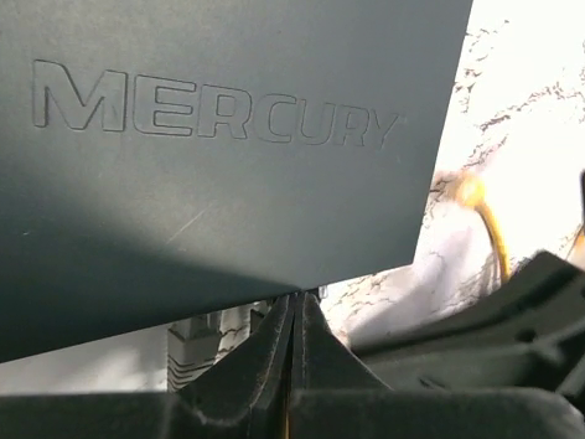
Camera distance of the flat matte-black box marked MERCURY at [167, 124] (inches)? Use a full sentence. The camera is separated from the flat matte-black box marked MERCURY at [167, 124] by 4.0 inches.
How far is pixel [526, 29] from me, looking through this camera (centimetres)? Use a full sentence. The estimated depth of pixel [526, 29] from the camera is 24.8 centimetres.
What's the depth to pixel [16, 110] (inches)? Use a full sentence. The distance from the camera to pixel [16, 110] is 3.3 inches.
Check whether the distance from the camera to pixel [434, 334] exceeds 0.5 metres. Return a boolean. False
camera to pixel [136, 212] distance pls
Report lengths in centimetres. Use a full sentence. From where the picture was taken, pixel [136, 212] is about 10.3 centimetres away.
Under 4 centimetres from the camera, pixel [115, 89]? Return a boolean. False
